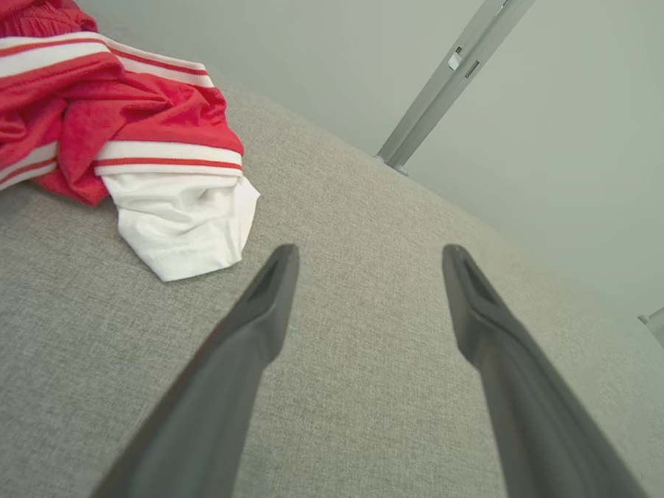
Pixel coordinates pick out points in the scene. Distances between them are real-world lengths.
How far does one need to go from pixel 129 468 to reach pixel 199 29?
75.5 centimetres

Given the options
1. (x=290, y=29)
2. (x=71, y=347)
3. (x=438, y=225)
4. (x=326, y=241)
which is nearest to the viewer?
(x=71, y=347)

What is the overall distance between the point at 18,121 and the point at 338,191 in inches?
8.95

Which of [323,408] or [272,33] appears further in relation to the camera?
[272,33]

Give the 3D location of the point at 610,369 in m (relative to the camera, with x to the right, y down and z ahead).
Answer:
(0.315, 0.137, 0.380)

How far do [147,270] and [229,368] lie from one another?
15.1cm

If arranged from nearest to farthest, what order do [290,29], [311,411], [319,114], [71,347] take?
1. [71,347]
2. [311,411]
3. [290,29]
4. [319,114]

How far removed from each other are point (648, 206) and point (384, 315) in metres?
0.92

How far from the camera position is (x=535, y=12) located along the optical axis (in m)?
0.57

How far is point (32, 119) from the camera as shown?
17.5 cm

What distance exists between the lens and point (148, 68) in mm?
232

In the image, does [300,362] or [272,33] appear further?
[272,33]

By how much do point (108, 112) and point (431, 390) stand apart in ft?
0.82

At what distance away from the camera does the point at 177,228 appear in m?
0.21

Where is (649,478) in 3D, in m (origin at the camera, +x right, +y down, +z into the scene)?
(0.284, 0.207, 0.294)

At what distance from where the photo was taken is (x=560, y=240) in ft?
2.93

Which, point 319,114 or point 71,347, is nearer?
point 71,347

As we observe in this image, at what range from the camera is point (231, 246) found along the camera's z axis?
0.712 ft

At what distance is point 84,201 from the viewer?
19.8 centimetres

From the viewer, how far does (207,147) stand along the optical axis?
0.23 metres

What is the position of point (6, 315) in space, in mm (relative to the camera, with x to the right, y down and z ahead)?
(-139, 28, 159)

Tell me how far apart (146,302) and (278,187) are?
0.14 metres

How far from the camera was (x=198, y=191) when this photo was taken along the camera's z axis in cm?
22.4
